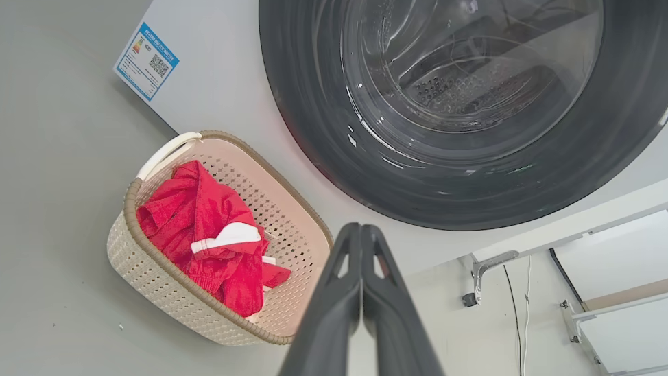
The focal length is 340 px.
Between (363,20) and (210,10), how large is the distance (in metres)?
0.19

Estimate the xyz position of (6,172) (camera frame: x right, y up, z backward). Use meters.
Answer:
(-0.367, 0.017, -0.399)

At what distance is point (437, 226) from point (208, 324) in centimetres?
31.9

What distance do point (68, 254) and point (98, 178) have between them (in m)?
0.11

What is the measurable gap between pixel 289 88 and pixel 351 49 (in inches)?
3.68

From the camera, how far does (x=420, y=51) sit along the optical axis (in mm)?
424

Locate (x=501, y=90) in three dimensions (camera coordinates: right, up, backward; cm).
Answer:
(21.1, 12.3, -40.9)

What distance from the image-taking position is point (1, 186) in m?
0.39

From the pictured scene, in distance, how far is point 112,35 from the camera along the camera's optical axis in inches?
23.18

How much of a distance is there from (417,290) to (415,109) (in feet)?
2.14

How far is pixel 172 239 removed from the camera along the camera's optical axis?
1.364ft

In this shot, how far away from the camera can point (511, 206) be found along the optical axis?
41.5cm

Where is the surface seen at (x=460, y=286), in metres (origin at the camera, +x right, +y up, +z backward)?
(0.476, -0.372, -1.208)

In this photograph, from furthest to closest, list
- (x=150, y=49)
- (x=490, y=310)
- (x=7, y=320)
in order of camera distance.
(x=490, y=310), (x=150, y=49), (x=7, y=320)

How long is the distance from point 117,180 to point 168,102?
0.13m

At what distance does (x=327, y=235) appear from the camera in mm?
539

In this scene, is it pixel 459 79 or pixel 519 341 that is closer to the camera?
pixel 459 79

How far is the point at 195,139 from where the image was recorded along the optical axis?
0.44 m

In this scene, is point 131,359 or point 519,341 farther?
point 519,341

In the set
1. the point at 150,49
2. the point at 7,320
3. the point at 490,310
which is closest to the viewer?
the point at 7,320

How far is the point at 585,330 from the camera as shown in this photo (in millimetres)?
2381

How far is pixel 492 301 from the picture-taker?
138.4 cm
